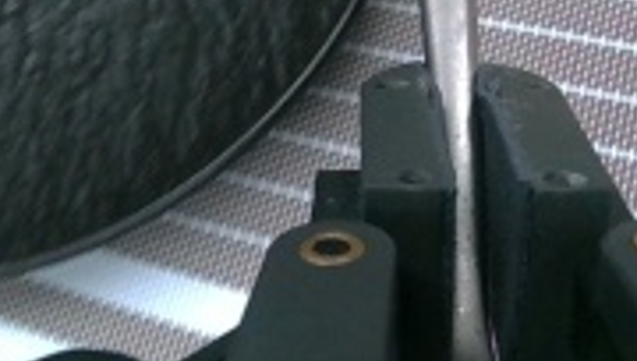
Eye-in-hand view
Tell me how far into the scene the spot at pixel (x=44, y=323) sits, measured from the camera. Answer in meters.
Maybe 0.189 meters.
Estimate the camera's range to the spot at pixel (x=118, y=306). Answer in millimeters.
Maybe 185 millimeters.
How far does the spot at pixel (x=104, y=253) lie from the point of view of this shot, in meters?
It's roughly 0.190 meters from the lens.
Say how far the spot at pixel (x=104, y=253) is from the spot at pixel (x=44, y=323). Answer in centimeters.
Close to 2.1 centimeters.
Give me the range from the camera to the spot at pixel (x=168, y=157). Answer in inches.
6.7 inches, roughly.
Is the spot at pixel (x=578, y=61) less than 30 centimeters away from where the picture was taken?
Yep
